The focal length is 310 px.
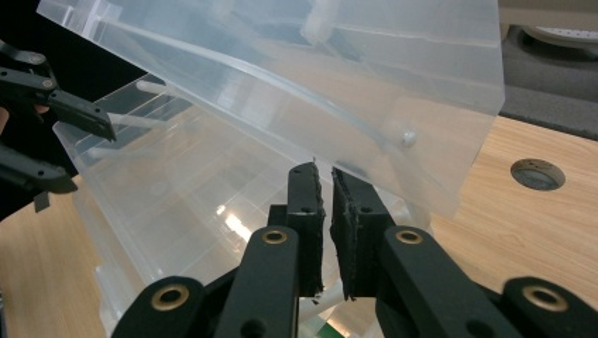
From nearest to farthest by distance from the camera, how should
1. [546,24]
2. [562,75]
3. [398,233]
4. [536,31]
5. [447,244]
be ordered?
[398,233]
[447,244]
[546,24]
[562,75]
[536,31]

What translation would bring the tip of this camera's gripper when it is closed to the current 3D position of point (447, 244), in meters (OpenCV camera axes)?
(0.140, 0.069, 0.192)

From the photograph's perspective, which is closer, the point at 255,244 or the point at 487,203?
the point at 255,244

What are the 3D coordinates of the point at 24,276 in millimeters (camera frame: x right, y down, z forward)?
(-345, 136, 384)

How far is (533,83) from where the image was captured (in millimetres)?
1380

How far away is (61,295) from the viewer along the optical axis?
1.157 feet

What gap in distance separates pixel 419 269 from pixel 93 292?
40.2 cm

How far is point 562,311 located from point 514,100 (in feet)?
5.236

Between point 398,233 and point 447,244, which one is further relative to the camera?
point 447,244

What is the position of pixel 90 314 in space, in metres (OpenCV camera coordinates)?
(-0.222, 0.157, 0.326)

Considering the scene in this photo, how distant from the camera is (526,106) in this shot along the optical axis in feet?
4.223

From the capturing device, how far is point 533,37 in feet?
4.951

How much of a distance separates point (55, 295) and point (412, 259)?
0.441 metres

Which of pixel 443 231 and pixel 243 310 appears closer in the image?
pixel 243 310

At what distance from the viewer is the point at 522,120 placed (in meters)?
1.244

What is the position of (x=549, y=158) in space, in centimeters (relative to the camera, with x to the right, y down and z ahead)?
(29.1, -1.2, 35.3)

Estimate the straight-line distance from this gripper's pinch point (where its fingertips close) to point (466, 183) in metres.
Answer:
0.300

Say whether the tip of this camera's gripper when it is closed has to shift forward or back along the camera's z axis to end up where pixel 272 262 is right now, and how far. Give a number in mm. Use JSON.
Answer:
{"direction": "back", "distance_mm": 49}

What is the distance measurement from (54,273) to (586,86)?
72.58 inches

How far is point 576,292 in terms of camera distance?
25.2 cm

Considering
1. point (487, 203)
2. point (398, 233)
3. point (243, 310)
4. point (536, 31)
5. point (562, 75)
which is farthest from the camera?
point (536, 31)

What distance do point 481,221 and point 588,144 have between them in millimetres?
177

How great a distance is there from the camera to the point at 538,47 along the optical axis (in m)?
1.567

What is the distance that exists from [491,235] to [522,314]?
11.55 inches

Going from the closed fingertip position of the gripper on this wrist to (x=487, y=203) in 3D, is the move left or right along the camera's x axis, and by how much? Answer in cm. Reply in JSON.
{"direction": "right", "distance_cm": 19.4}

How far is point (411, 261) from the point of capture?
0.206ft

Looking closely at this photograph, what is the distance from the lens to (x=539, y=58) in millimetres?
1497
